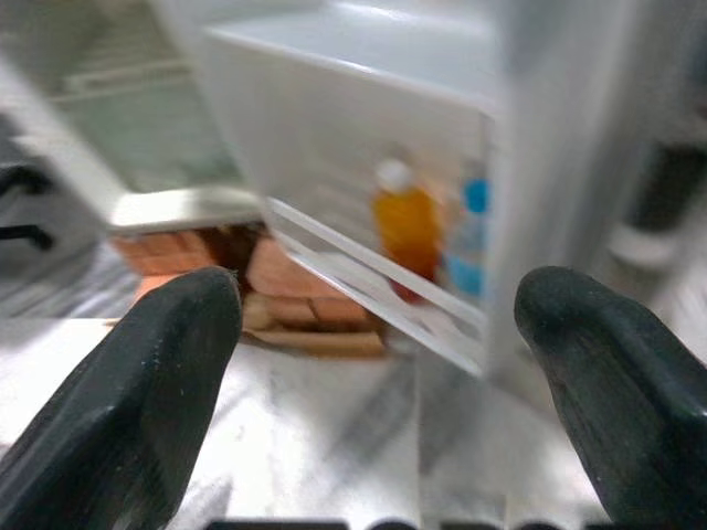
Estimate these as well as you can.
From the lens, point [21, 298] is about 1121 mm away.
The camera sees point [414, 290] at a depth of 485 mm.
Point [222, 215] lies at roughly 831 mm from the camera.
